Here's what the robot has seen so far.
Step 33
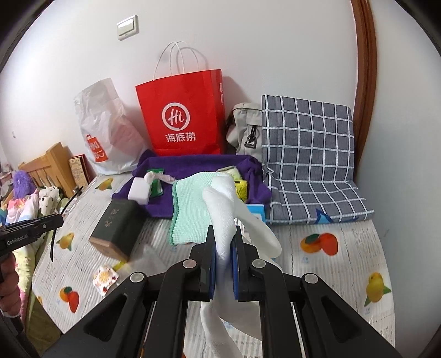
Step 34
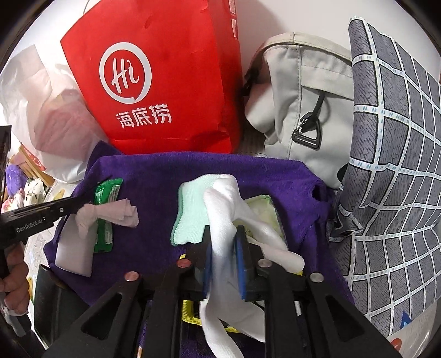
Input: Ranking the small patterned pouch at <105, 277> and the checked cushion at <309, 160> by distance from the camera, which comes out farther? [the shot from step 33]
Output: the checked cushion
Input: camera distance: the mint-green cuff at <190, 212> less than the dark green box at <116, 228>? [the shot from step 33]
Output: yes
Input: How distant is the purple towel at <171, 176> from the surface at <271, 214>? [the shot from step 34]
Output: 14.2 centimeters
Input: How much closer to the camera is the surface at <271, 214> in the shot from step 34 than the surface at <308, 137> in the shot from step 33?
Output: 21.0 centimeters
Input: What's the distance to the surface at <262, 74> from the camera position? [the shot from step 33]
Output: 43.3 centimeters
